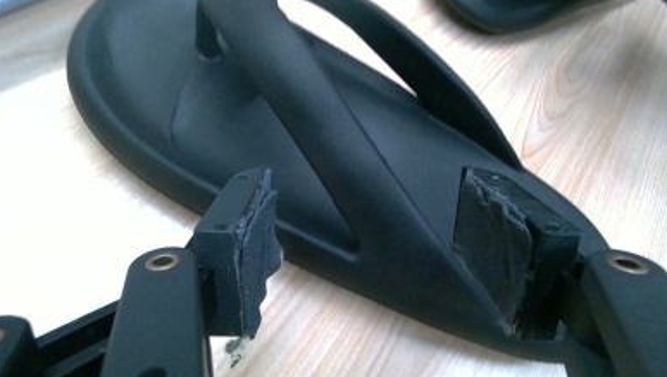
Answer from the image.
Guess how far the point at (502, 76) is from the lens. Around 26.1 centimeters.
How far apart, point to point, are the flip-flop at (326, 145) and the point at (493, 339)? My estimate is 10.5 centimeters.
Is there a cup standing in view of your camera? No, there is no cup in view.
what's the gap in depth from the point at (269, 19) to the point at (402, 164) My estimate is 4.1 centimeters.
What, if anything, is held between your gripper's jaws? Nothing appears to be gripped; the jaws are open over a black flip-flop.
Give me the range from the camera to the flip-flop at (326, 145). 13.5 centimeters or so.
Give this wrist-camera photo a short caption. Black flip-flop on a light wood-grain surface
